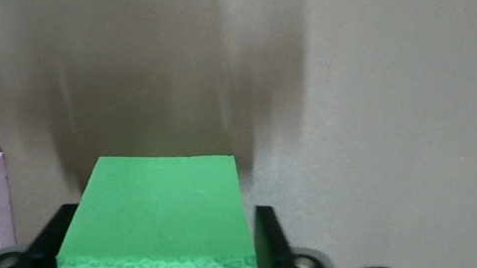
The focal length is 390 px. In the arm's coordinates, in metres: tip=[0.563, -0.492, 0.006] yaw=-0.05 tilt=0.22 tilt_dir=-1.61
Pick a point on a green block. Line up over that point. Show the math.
Green block: at (158, 249)
Where the gripper would land: (168, 214)
Gap right in the picture ≈ 0.002 m
Gap up in the picture ≈ 0.029 m (measured parallel to the ground, though from here the point appears below the landing spot)
Picture right, in the arm's axes = (cos(yaw), sin(yaw)) = (cos(-0.05), sin(-0.05)) = (0.999, -0.050)
Picture up, in the arm's axes = (-sin(yaw), cos(yaw)) = (0.050, 0.999)
Move = gap right × picture right + gap up × picture up = 0.002 × (0.999, -0.050) + 0.029 × (0.050, 0.999) = (0.003, 0.029) m
New position = tip + move = (0.563, -0.492) + (0.003, 0.029) = (0.566, -0.463) m
Distance to move = √(0.003² + 0.029²) = 0.029 m
Lined up already (within 0.02 m)? 0.029 ≥ 0.02, so no
